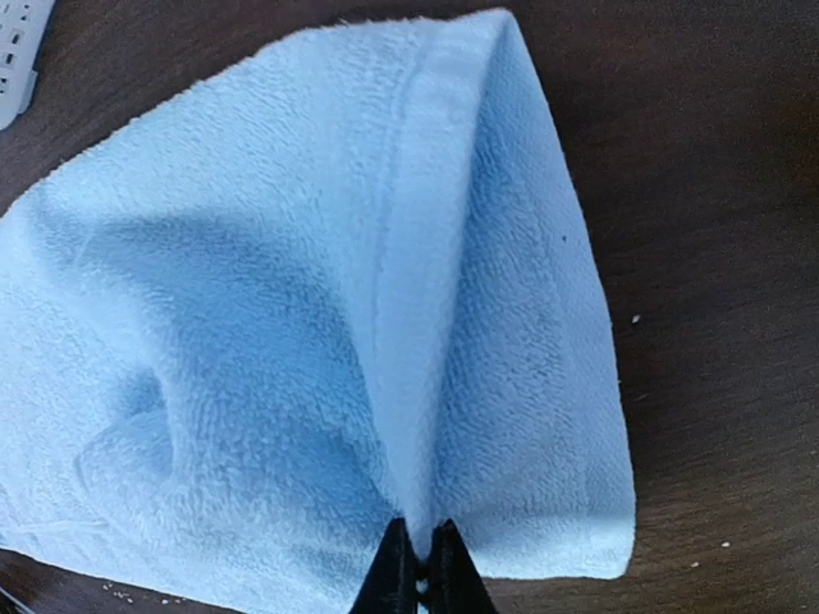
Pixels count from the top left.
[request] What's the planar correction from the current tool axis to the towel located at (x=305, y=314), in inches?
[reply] The gripper should go 1.1 inches left and 1.7 inches up.
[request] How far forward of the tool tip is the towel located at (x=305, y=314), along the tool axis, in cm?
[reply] About 2.9 centimeters, forward only.
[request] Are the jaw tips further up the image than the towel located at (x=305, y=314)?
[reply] No.
